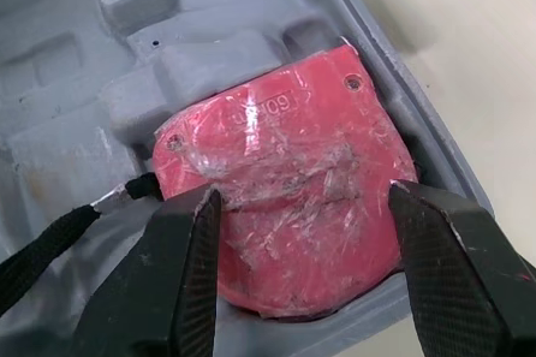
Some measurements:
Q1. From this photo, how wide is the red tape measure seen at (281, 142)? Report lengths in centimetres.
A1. 4.7 centimetres

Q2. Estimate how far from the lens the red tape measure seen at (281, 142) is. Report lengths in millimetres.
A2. 109 millimetres

